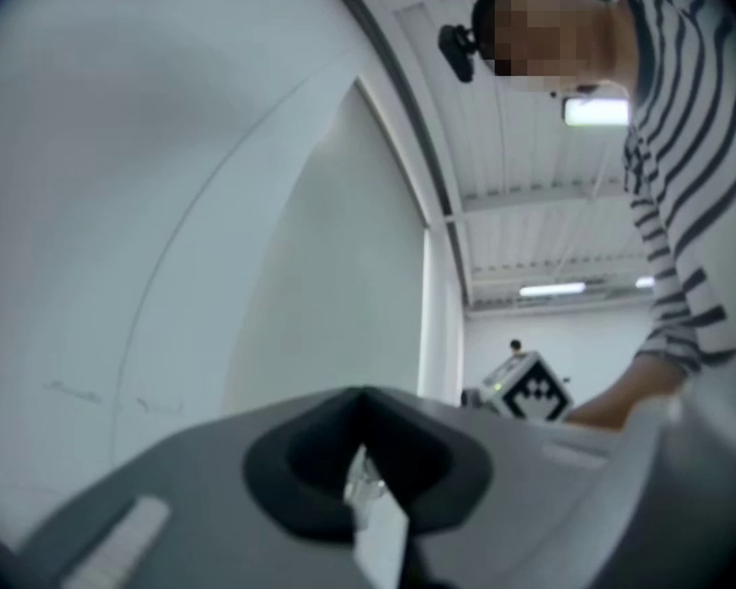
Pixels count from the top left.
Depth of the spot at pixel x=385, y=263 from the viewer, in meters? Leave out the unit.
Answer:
1.002
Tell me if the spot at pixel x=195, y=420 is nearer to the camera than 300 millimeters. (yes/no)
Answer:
yes
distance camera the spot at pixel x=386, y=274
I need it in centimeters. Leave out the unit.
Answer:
100.5
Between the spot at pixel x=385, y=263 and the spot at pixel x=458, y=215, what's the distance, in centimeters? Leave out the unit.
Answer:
137.0
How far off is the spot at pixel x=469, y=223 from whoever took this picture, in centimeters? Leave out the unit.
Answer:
222.4
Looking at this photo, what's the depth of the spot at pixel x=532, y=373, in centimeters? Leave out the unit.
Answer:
14.4
